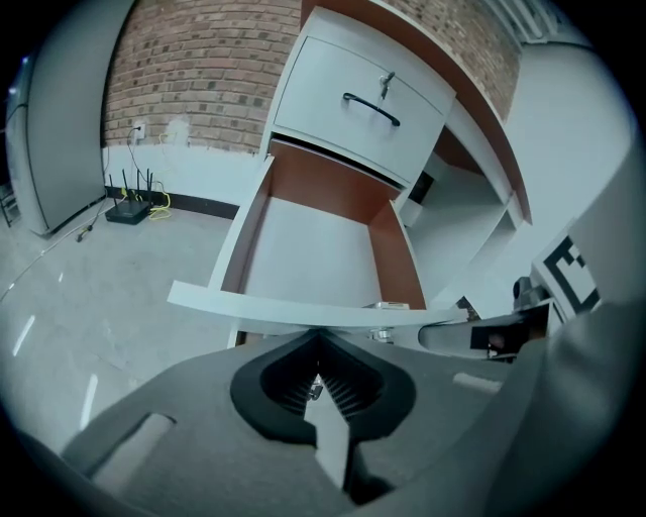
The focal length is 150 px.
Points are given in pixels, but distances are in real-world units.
What is the distance between point 304,352 and point 424,138, measured point to point?
Around 15.8 inches
Point 205,138 or point 390,204, which one's closer?
Point 390,204
How much distance separates the camera from point 367,318?
Around 4.8 inches
